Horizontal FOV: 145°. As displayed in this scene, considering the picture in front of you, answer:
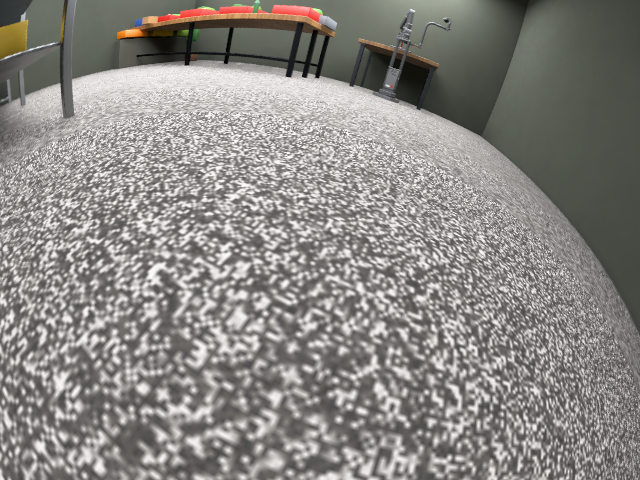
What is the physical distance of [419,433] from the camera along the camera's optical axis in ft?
0.616

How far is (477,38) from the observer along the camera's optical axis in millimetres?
2671

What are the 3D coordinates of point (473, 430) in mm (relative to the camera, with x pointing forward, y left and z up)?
(190, -172, -213)

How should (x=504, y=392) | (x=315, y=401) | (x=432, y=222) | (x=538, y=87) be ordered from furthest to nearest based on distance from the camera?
(x=538, y=87) → (x=432, y=222) → (x=504, y=392) → (x=315, y=401)

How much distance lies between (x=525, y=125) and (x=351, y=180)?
3049 millimetres

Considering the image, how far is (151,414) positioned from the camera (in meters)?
0.149

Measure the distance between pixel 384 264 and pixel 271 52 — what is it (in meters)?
5.333

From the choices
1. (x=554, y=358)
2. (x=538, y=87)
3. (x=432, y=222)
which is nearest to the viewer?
(x=554, y=358)

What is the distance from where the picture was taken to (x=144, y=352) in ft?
0.622

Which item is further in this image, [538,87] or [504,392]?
[538,87]

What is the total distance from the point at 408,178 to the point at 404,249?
35.3cm

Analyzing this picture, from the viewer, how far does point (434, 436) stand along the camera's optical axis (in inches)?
7.29

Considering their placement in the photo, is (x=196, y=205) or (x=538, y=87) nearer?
(x=196, y=205)

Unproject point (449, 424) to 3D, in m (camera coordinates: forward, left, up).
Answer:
(0.196, -0.139, -0.198)

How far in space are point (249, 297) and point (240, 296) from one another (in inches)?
0.41

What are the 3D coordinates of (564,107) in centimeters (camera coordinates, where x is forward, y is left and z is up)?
(131.8, -225.8, 122.4)

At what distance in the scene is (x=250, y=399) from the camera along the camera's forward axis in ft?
0.624

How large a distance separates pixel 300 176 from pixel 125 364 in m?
0.465

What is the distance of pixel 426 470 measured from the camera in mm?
156

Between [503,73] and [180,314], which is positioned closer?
[180,314]

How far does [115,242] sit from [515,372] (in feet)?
1.976

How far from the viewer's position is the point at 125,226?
0.993 feet

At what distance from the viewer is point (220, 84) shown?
1.406m
